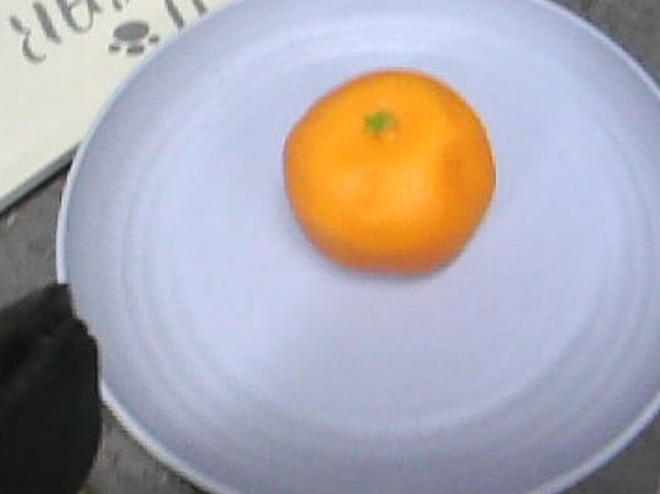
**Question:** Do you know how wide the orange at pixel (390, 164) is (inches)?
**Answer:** Just about 2.8 inches.

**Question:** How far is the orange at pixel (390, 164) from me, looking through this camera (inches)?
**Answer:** Approximately 11.3 inches.

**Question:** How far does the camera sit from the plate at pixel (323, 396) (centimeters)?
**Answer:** The camera is 30.6 centimeters from the plate at pixel (323, 396).

